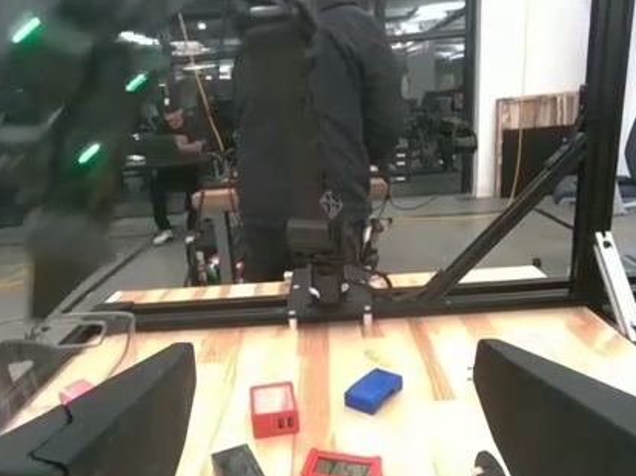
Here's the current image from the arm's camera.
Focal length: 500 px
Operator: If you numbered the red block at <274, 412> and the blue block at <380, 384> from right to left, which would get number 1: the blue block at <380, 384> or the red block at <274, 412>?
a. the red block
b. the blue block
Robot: b
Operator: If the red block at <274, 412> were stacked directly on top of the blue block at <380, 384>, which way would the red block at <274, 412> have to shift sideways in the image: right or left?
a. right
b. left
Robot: a
